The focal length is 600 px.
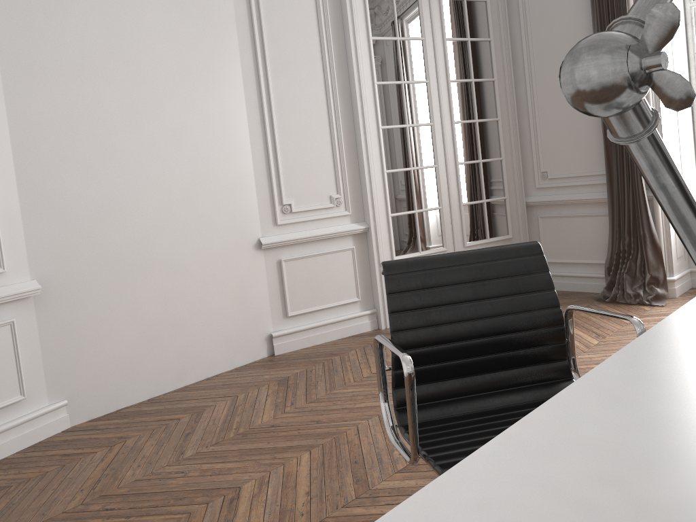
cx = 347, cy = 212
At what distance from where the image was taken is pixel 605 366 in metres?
1.16

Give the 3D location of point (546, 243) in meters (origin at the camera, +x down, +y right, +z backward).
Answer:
(0.27, 1.72, -5.19)

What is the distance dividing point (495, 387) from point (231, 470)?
1.38 m

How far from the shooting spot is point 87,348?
3.29 metres

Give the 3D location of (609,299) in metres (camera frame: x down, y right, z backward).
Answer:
(0.66, 1.97, -4.53)

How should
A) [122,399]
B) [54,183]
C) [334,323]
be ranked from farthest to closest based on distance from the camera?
[334,323], [122,399], [54,183]

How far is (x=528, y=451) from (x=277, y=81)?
3629 mm

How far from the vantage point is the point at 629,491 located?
73cm

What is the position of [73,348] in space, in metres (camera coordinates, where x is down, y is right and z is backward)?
(0.73, -1.48, -3.24)

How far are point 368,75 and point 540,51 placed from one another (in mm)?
1591

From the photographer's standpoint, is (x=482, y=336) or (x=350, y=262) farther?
(x=350, y=262)

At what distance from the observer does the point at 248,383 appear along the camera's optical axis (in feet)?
11.8

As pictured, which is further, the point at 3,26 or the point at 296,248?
the point at 296,248

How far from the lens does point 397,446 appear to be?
149 cm

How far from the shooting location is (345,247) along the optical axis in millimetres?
4438

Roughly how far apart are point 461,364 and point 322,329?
9.01 ft

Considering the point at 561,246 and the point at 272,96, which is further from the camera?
the point at 561,246

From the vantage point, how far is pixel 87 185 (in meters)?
3.32

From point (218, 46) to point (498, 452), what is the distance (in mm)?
3555

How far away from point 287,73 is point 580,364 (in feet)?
8.71

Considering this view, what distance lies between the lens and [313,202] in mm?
4312

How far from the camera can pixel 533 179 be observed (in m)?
5.21

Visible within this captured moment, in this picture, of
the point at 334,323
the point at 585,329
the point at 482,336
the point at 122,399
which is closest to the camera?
the point at 482,336
